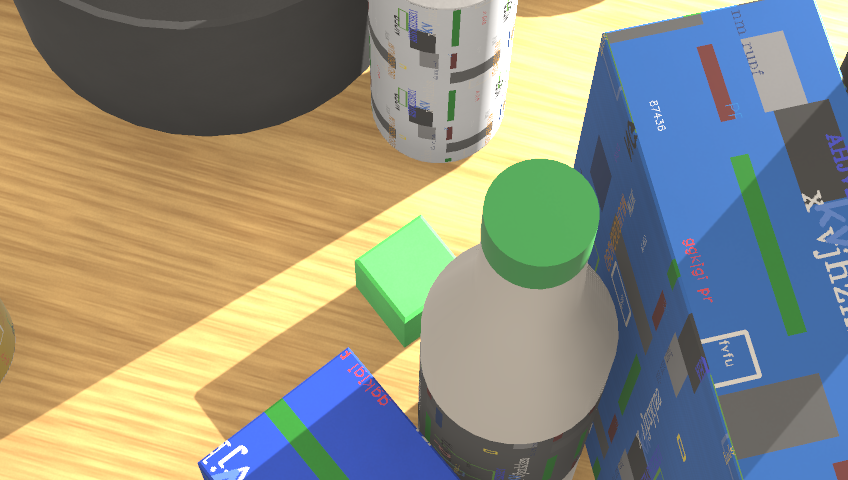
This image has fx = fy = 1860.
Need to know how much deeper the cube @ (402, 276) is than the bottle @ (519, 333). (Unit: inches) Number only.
6.5

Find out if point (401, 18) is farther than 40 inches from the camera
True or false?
false

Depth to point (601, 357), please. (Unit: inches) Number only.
21.7

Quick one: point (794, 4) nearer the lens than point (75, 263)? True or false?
true

